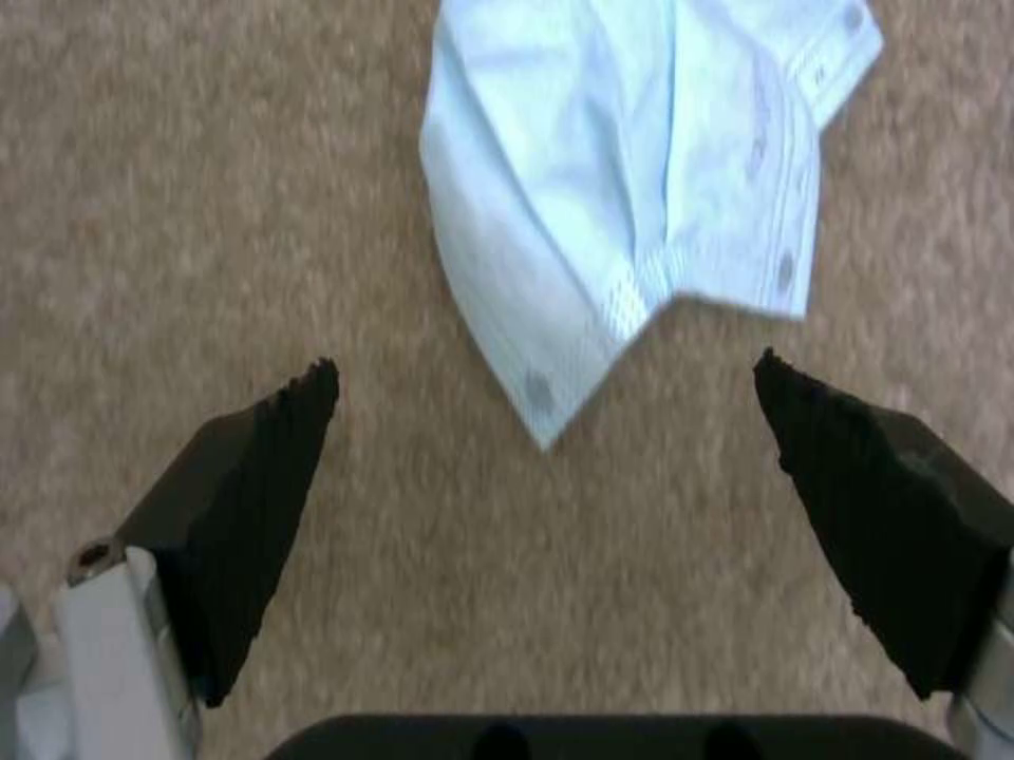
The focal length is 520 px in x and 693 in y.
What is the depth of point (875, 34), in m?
0.135
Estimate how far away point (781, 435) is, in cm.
11.1
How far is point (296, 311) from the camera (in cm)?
13.8
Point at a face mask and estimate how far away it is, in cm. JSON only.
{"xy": [633, 201], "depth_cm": 11.6}
